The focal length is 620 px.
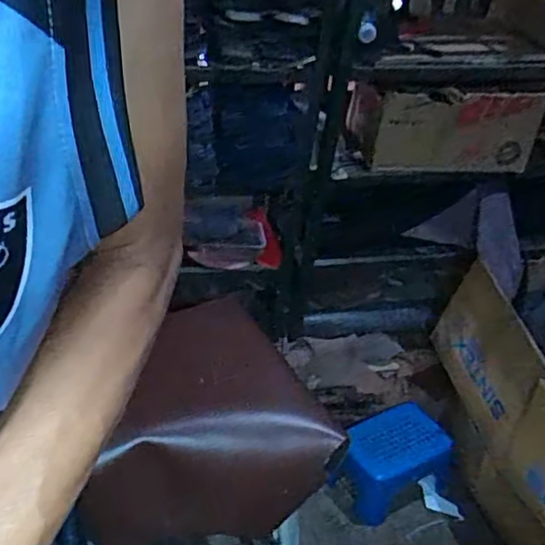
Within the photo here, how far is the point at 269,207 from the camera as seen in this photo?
1606 millimetres

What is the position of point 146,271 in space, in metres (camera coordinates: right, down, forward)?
(-0.068, 0.000, 0.329)

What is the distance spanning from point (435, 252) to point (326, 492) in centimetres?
67.3

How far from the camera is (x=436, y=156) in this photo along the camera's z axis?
57.20 inches

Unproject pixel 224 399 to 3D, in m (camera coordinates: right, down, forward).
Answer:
(-0.084, 0.221, 1.056)

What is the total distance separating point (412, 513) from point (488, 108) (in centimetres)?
94.7

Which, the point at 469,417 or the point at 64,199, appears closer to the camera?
the point at 64,199

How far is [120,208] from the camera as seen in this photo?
0.802 ft

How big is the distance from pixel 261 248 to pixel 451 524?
785mm

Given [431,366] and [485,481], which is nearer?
[485,481]

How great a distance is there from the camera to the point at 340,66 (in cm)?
126.7

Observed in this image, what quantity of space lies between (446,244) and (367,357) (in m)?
0.391

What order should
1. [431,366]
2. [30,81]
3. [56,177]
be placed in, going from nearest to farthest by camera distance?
[30,81]
[56,177]
[431,366]

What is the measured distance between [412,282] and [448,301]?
0.379 feet

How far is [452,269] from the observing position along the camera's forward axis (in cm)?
162.9

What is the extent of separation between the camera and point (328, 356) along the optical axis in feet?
5.332

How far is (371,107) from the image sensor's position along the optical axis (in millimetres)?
1436

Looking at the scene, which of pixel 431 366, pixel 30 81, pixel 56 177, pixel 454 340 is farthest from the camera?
pixel 431 366

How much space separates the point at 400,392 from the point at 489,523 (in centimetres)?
38.9

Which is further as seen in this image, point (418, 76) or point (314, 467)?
point (418, 76)

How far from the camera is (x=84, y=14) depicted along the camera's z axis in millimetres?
197

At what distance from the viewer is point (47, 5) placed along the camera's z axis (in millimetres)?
184

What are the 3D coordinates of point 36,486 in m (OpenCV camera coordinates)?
(-0.113, 0.102, 0.282)
